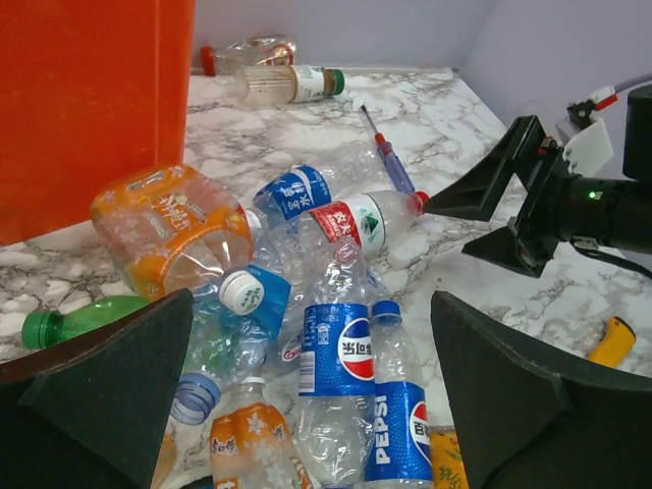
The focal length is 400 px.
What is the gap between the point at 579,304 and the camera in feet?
1.818

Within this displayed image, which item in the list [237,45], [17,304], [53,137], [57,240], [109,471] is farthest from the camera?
[237,45]

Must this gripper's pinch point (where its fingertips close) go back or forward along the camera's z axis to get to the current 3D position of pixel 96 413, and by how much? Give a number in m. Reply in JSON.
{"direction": "back", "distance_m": 0.061}

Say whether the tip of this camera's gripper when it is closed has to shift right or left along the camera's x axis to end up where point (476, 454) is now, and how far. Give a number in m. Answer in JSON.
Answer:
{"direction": "right", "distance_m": 0.046}

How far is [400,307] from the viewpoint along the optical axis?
46.5 centimetres

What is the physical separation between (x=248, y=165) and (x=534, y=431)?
19.48 inches

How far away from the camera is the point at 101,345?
0.304 ft

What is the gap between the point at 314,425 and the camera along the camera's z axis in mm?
327

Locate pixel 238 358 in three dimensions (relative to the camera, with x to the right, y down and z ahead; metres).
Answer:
(-0.071, 0.085, 0.313)

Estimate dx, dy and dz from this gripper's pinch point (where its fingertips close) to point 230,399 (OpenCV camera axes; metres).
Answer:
(-0.069, 0.096, 0.155)

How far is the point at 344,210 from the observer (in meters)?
0.440

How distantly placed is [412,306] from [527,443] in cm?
39.8

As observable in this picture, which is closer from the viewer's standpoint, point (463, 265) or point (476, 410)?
point (476, 410)

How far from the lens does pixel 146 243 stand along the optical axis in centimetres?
32.5

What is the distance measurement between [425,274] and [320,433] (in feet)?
0.817

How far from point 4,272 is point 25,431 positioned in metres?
0.381

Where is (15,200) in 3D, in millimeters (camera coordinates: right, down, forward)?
(-274, -43, 345)

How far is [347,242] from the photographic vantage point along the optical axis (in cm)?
37.3

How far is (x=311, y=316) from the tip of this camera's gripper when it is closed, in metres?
0.203

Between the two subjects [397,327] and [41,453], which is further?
[397,327]

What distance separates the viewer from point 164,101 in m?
0.365

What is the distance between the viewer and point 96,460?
0.088 metres

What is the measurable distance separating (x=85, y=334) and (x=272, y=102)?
56.5 cm

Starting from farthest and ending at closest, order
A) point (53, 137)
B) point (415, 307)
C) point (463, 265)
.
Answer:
point (463, 265)
point (415, 307)
point (53, 137)

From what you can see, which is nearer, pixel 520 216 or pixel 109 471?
pixel 109 471

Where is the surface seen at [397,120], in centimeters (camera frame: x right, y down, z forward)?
(11.8, -22.2, 68.8)

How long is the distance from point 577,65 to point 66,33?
0.763 meters
